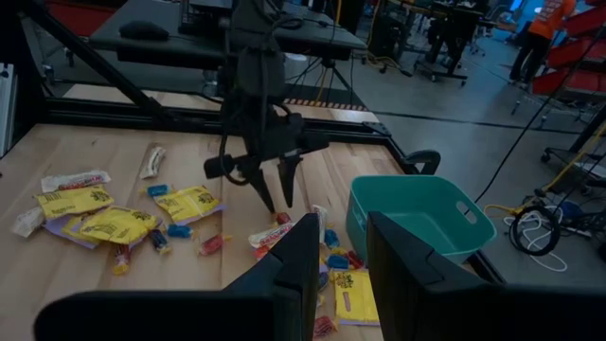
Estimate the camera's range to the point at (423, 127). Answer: roughly 304.6 centimeters
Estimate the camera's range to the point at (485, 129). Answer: roughly 333.0 centimeters
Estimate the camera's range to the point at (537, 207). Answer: roughly 187.6 centimeters
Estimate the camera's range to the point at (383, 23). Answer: roughly 444.4 centimeters
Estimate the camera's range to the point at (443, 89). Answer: roughly 417.1 centimeters
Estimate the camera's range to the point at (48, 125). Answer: roughly 56.3 centimeters
